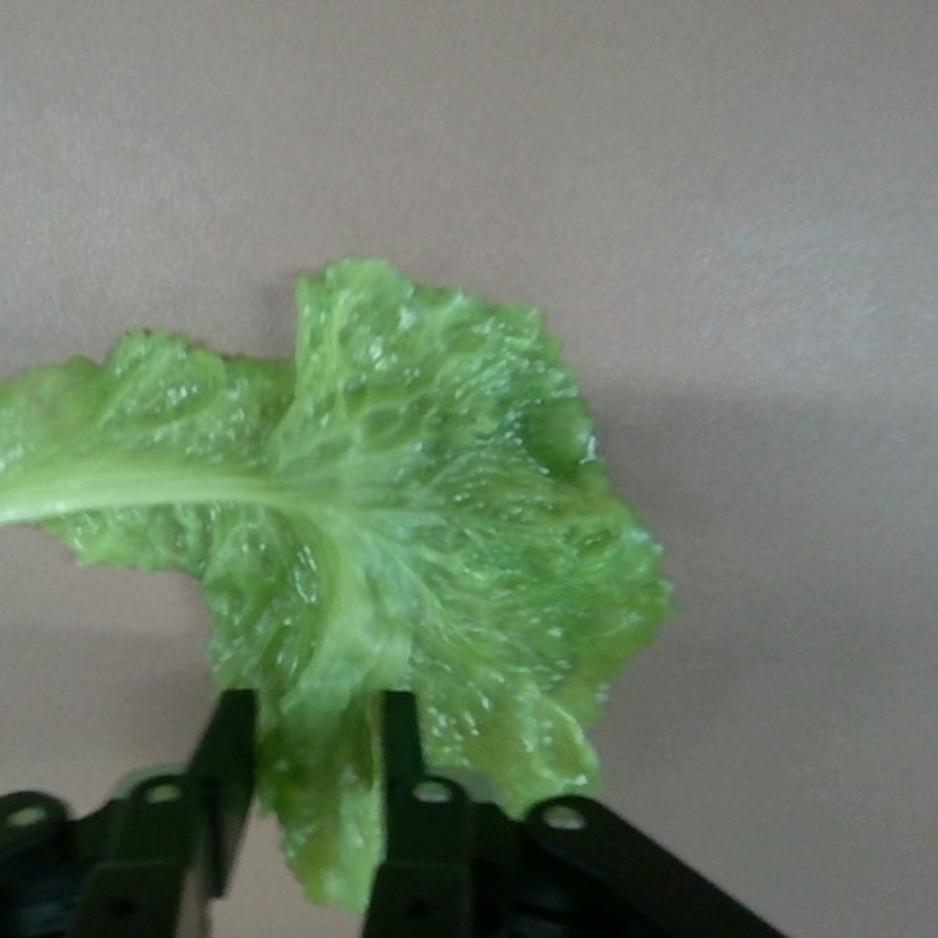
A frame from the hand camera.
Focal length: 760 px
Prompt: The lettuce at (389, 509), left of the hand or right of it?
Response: Aligning the TCP with the lettuce at (389, 509) requires a shift to the right.

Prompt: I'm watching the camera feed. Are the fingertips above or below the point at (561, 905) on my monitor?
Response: In the picture, the fingertips are above the point at (561, 905).

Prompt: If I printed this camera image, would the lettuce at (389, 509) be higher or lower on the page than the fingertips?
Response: In the camera image, the lettuce at (389, 509) appears higher than the fingertips.

